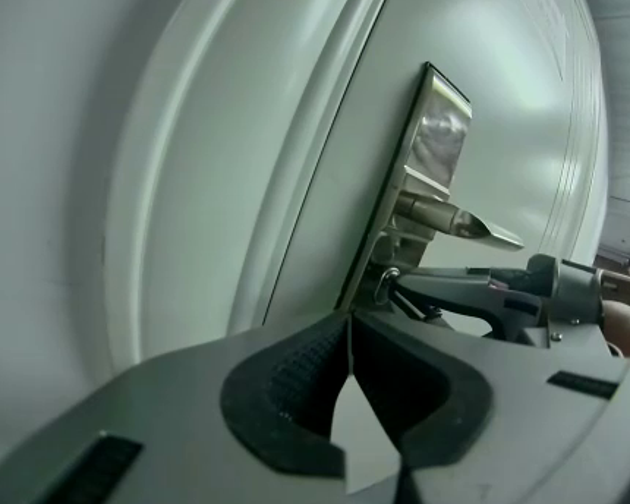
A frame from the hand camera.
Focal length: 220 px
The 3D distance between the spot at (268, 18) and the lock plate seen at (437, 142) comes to 16.3 centimetres.
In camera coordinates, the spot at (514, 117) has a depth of 19.6 centimetres.
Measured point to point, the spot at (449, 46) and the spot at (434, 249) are 22.0 centimetres apart.
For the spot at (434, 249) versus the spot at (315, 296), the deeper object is the spot at (434, 249).
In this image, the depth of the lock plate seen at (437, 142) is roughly 15.9 centimetres.
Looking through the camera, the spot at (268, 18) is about 8.2 centimetres away.
